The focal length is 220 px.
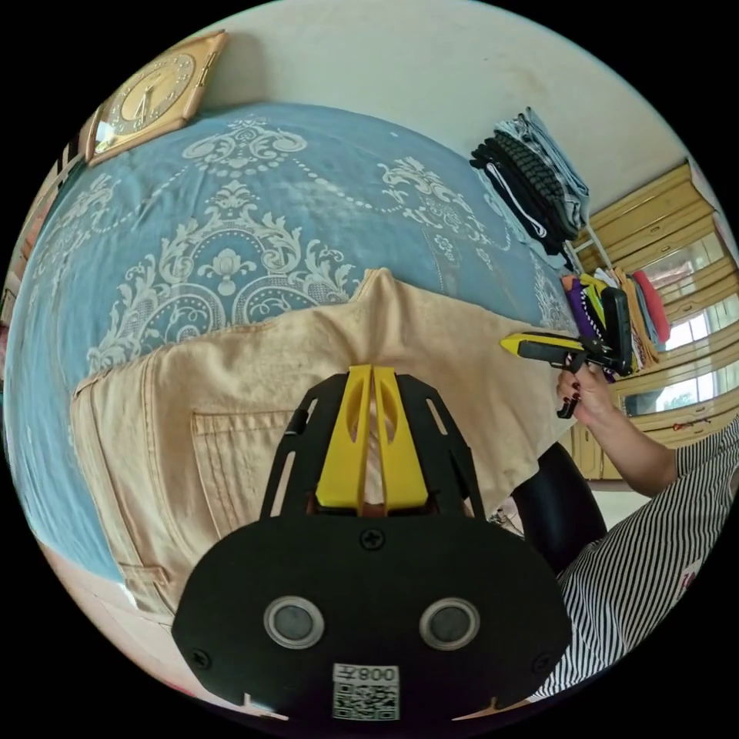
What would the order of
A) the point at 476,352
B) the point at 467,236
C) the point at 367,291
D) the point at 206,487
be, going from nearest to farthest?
the point at 206,487, the point at 367,291, the point at 476,352, the point at 467,236

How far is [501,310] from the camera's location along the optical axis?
0.434m

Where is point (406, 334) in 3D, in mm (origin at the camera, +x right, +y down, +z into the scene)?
(44, -57, 278)

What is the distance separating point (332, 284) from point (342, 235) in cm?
10.4

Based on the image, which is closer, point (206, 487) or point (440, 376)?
point (206, 487)

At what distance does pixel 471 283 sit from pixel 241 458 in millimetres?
489

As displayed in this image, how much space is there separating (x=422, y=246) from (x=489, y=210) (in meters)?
0.512

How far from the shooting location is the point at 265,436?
0.538ft

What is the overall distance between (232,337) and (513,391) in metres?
0.456

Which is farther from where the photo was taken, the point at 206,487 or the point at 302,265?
the point at 302,265

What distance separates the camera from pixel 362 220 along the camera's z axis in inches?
12.99

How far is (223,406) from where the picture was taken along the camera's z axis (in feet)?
0.526

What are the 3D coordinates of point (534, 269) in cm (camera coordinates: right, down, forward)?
(60.1, -40.2, 60.6)

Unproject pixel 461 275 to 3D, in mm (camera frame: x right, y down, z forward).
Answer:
(186, -212, 401)

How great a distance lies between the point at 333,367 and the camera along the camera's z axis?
194 mm

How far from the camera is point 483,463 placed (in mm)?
301

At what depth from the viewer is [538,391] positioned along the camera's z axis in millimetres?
411

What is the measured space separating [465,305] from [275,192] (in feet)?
1.299

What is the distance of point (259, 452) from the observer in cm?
16.1

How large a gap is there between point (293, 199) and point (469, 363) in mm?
412

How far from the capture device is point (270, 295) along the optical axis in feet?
0.822

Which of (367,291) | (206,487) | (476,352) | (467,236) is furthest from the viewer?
(467,236)
